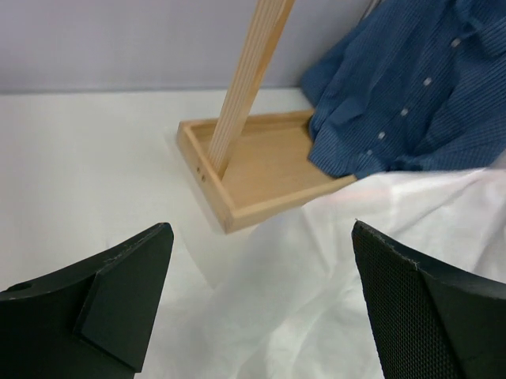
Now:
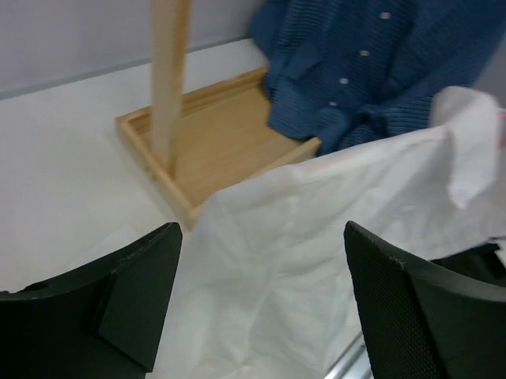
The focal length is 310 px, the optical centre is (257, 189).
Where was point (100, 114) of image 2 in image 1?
[164, 120]
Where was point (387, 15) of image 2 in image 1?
[429, 81]
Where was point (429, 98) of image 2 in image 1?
[463, 152]
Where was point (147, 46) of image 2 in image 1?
[213, 77]
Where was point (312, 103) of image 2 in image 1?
[350, 149]
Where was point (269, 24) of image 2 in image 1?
[319, 78]
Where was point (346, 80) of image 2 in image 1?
[385, 135]
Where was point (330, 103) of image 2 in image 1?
[367, 151]
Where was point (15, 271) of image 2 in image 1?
[67, 229]
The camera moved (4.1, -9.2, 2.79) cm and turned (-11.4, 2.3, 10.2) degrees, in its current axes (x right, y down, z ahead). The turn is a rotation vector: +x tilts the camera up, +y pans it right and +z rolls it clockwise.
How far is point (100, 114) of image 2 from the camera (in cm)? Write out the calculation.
In image 1: (164, 120)
Lens distortion: small
Corrected for the turn = (164, 120) rotated by (11.4, -2.3, -10.2) degrees = (127, 71)
Parallax in y = 71 − 114 = -43 px
Pixels from centre = 71 − 189 = -118 px
Depth = (focal length × move down − pixels from centre × move ahead) / parallax = (310 × (-9.2) − (-118) × 2.79) / (-43) = (-2852 − (-329.22)) / (-43) = -2522.78 / (-43) = 58.7 cm
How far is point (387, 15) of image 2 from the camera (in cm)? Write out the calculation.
In image 1: (429, 81)
Lens distortion: small
Corrected for the turn = (429, 81) rotated by (11.4, -2.3, -10.2) degrees = (401, -22)
Parallax in y = -22 − 15 = -37 px
Pixels from centre = -22 − 189 = -211 px
Depth = (focal length × move down − pixels from centre × move ahead) / parallax = (310 × (-9.2) − (-211) × 2.79) / (-37) = (-2852 − (-588.69)) / (-37) = -2263.31 / (-37) = 61.2 cm
